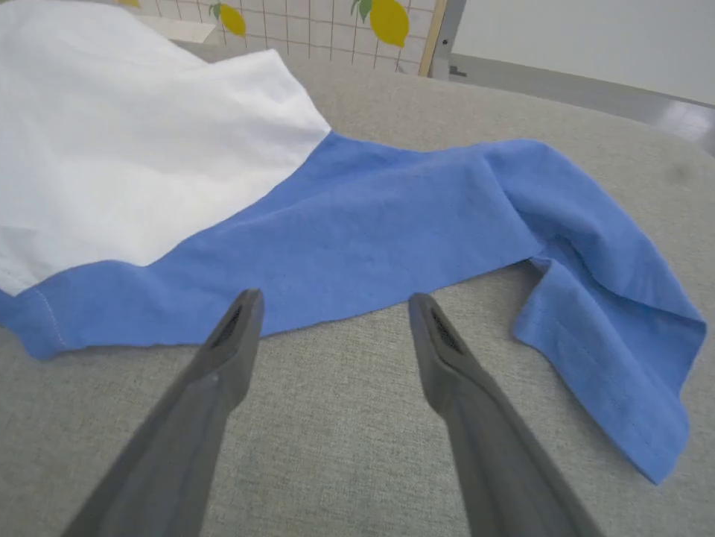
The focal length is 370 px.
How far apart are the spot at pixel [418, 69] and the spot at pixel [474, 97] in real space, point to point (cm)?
53 cm
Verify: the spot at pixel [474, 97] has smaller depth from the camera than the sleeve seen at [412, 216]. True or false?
false
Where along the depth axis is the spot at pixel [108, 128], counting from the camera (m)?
0.20 m
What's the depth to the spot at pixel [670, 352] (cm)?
21 cm
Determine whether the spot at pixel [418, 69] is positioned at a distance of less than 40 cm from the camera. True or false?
false
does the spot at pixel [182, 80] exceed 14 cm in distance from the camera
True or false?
true
